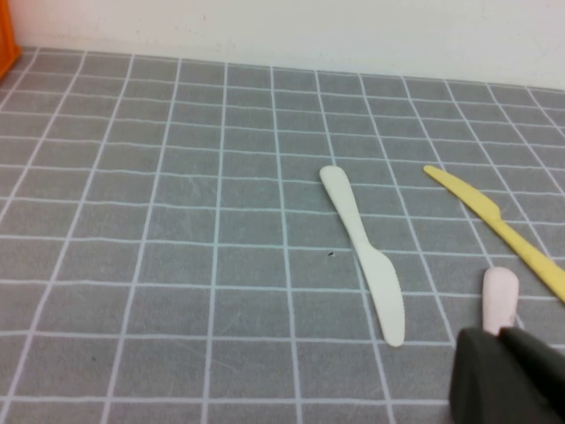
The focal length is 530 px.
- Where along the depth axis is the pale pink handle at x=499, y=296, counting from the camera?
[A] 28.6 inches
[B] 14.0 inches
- B
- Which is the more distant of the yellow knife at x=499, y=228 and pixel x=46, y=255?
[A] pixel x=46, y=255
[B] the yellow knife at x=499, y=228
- B
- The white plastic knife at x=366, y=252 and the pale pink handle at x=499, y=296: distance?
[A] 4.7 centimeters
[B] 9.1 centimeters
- B
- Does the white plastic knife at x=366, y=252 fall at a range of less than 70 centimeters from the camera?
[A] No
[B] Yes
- B
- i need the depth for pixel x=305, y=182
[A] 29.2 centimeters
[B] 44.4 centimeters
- B
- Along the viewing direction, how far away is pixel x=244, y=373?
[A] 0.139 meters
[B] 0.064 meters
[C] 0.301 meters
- C
